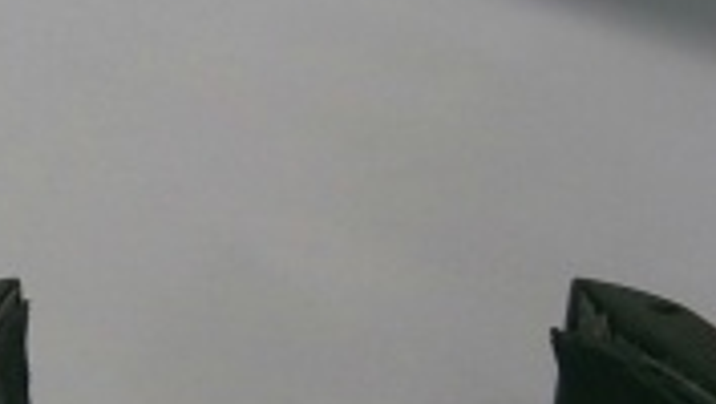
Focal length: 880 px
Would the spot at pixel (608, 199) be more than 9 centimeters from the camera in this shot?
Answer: yes
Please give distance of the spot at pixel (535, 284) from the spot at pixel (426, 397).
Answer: around 3.2 centimeters
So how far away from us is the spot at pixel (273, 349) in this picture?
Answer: around 17.9 centimeters
